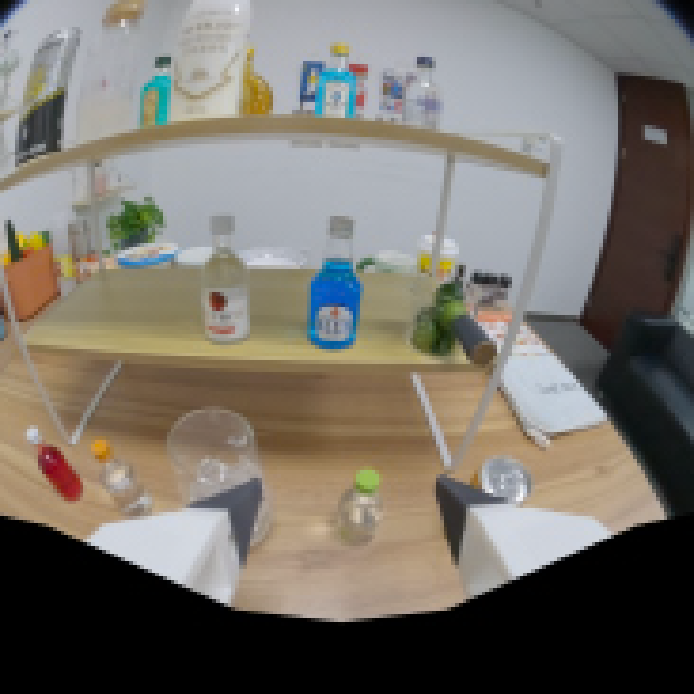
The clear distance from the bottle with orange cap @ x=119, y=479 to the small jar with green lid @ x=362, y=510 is 18.4 centimetres.
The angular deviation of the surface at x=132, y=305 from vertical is 89 degrees.
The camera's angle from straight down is 56 degrees.
